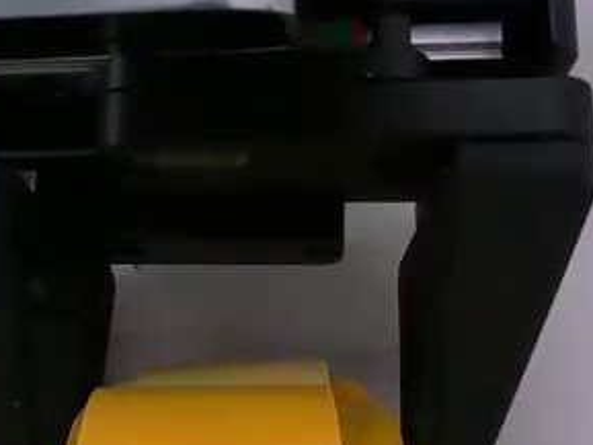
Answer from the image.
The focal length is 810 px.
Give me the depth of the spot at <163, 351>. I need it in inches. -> approximately 6.9in
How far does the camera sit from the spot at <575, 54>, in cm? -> approximately 12.1cm
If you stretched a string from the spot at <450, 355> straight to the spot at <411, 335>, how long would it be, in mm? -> approximately 17mm
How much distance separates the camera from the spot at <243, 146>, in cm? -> approximately 10.7cm
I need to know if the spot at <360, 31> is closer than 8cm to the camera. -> no
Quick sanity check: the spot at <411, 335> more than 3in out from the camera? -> yes
